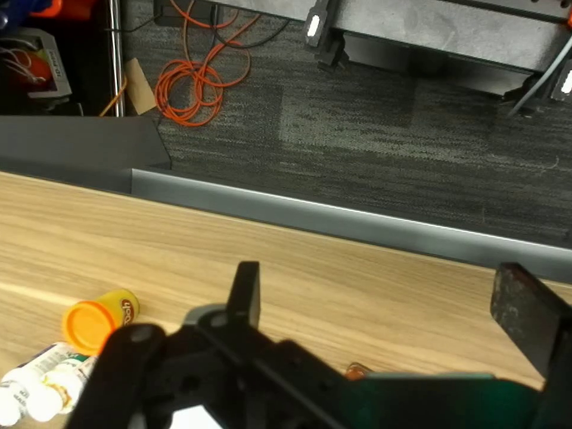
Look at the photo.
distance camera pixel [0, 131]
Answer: 93 cm
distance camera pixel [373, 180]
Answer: 138 cm
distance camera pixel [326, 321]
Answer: 39 cm
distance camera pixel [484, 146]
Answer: 128 cm
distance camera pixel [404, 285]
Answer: 37 cm
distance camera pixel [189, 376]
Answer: 11 cm
